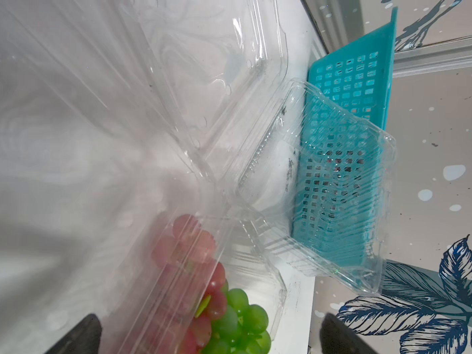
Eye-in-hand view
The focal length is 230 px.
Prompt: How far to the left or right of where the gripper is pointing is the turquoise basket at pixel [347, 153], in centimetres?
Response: Right 18.8 centimetres.

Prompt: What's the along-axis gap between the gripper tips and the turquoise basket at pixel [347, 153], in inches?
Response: 9.2 inches.

